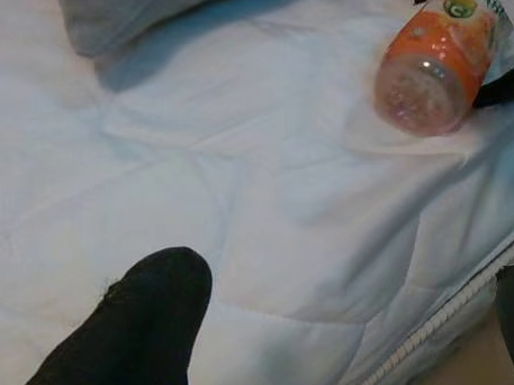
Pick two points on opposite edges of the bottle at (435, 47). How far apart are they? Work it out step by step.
Physical size ≈ 5.1 cm
Edge pixels: (400, 30), (485, 72)
Size in pixels = √((485 - 400)² + (72 - 30)²) = 95 px
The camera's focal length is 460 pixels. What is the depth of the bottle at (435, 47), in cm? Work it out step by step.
Depth = focal length · physical size / size in pixels = 460 · 5.1 / 95 = 24.7 cm
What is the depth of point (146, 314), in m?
0.07
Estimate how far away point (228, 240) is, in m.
0.24
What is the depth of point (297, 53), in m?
0.29
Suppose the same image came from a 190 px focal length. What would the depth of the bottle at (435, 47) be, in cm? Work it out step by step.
Depth = focal length · physical size / size in pixels = 190 · 5.1 / 95 = 10.2 cm
